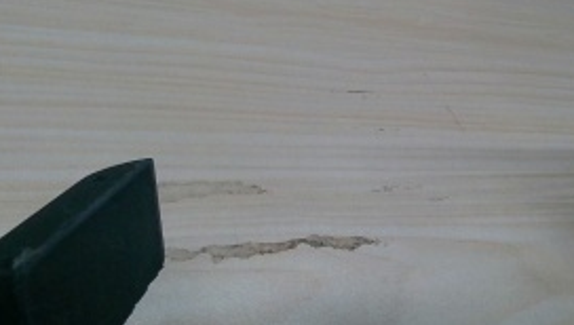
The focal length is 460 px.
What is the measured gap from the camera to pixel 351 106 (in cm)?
20.4

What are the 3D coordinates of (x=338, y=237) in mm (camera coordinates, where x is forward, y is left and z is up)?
(152, -17, -25)

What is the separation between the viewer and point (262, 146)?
0.18m

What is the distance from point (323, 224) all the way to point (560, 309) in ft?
0.27

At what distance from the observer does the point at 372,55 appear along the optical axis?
0.24 meters

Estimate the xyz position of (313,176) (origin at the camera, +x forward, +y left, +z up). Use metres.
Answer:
(0.170, -0.010, -0.005)

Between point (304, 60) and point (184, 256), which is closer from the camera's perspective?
point (184, 256)

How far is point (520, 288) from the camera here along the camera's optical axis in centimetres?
14.7

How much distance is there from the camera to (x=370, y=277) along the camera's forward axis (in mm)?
143

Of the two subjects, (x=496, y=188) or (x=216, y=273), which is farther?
(x=496, y=188)

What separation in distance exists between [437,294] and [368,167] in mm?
56

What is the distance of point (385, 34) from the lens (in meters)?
0.26

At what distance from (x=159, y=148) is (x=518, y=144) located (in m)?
0.16

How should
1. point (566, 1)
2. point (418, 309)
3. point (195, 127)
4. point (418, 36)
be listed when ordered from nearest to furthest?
point (418, 309) < point (195, 127) < point (418, 36) < point (566, 1)

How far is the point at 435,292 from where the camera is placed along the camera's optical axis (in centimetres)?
14.2

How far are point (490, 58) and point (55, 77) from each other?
0.23 meters

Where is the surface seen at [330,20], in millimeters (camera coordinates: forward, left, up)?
(258, -25, 82)

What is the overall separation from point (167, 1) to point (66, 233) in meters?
0.20

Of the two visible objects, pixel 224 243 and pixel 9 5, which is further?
pixel 9 5

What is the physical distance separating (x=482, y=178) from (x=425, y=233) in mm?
45

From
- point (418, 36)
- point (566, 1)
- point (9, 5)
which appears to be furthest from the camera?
point (566, 1)

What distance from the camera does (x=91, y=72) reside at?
19.2 centimetres

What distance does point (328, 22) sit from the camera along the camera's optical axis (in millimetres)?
255
